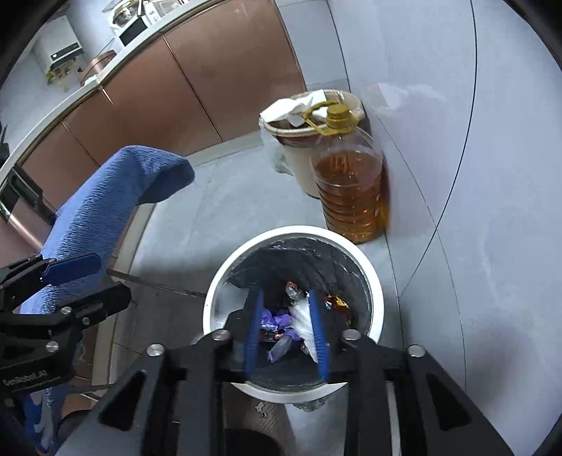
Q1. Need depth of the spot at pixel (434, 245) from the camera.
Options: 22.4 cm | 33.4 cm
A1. 22.4 cm

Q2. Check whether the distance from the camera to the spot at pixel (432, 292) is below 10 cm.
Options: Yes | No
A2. No

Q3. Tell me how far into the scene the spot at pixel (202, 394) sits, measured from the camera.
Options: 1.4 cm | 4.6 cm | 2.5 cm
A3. 4.6 cm

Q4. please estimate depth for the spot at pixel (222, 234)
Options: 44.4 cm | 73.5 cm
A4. 73.5 cm

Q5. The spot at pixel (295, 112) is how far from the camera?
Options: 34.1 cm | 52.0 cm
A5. 52.0 cm

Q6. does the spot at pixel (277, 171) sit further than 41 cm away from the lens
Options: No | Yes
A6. Yes

